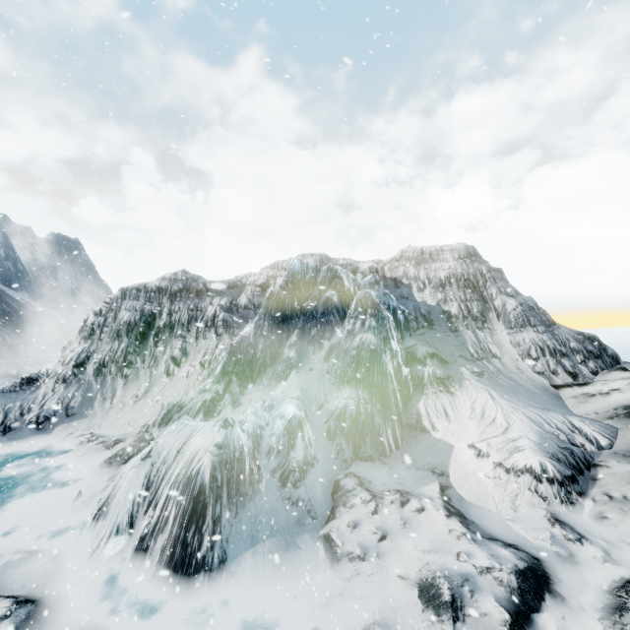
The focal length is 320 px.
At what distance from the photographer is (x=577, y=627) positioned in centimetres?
342

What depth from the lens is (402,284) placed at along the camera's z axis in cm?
1332

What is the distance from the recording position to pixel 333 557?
446 centimetres

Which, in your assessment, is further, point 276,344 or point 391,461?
point 276,344

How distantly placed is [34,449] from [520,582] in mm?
11491

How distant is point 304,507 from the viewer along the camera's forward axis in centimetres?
531

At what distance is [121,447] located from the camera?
8109mm

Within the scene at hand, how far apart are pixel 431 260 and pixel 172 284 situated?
1125 cm

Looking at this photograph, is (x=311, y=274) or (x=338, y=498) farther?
(x=311, y=274)

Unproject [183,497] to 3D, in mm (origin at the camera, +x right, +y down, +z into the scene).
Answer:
(-2026, 2815, 4855)

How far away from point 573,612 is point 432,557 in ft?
4.94

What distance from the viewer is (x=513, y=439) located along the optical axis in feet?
21.1

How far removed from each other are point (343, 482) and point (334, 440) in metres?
1.16

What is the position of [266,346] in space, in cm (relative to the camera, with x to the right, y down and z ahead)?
(-152, 100, 984)

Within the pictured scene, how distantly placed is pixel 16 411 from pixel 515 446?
13.8m

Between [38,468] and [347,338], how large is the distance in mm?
8600

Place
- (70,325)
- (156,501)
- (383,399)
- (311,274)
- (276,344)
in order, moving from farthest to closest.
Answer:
(70,325)
(311,274)
(276,344)
(383,399)
(156,501)

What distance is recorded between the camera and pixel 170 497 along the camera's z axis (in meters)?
5.01

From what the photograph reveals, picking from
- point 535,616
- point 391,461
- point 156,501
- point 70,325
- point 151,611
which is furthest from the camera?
point 70,325

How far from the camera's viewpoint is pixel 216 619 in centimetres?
398

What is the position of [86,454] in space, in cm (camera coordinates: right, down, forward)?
(-587, 357, 808)

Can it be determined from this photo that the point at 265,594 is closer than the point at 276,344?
Yes

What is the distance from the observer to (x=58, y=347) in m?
29.1
